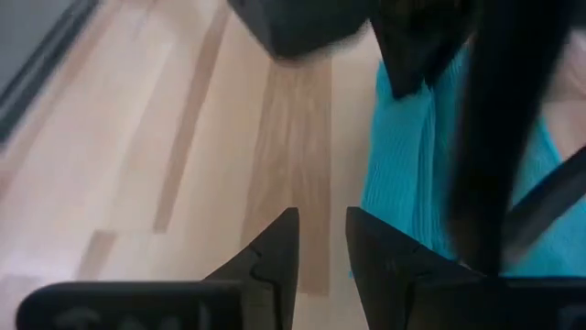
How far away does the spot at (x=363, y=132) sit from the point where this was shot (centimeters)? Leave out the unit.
23.3
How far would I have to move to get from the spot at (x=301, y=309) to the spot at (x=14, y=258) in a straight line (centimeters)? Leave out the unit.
19.1
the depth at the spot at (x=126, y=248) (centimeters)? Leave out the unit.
19.2
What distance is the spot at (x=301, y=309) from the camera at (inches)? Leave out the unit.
6.5
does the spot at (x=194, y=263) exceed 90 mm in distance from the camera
yes
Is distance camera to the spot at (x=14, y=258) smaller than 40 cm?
yes
